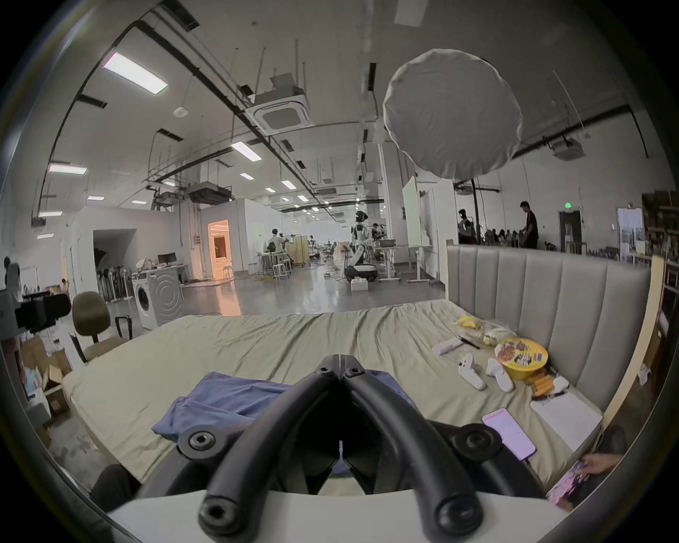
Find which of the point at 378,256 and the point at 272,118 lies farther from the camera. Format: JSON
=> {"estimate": "point at 378,256"}
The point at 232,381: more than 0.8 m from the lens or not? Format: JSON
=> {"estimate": false}
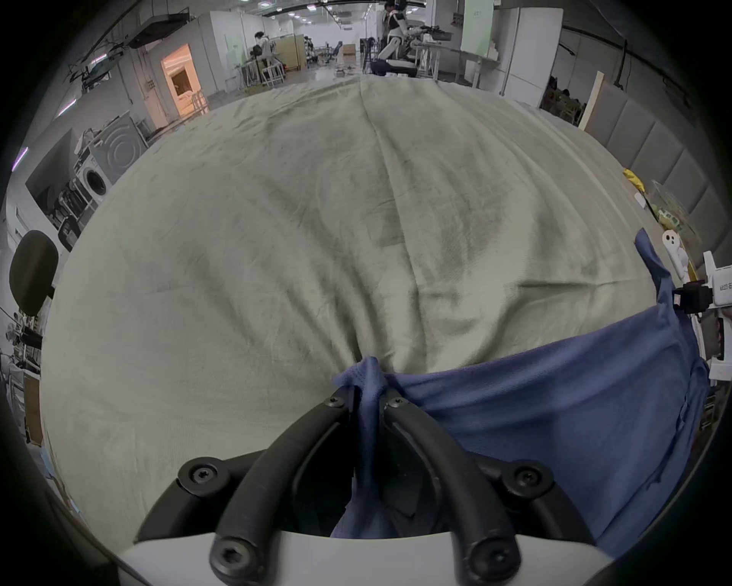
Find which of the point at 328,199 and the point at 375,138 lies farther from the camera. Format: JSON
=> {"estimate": "point at 375,138"}
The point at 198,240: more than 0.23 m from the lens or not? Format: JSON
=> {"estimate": false}
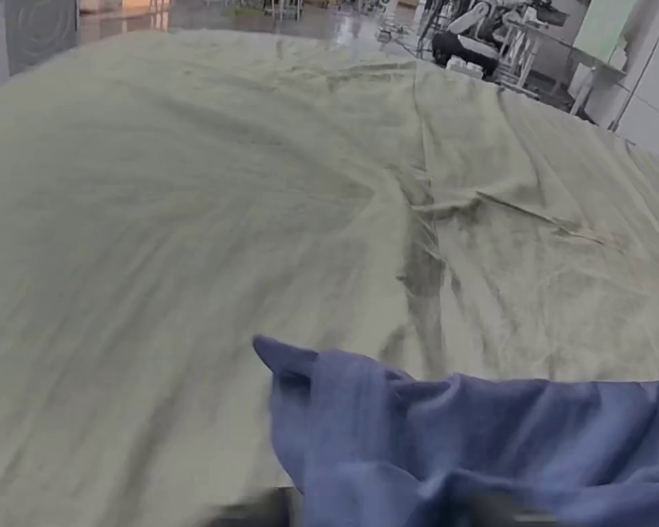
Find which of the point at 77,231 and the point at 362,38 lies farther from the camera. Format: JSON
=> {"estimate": "point at 362,38"}
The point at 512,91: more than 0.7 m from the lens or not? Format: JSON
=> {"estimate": true}
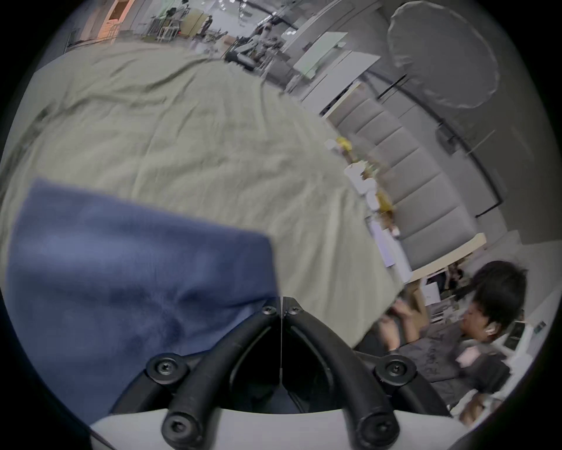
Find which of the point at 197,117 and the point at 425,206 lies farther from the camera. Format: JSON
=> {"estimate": "point at 425,206"}
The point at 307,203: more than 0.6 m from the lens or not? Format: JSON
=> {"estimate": false}
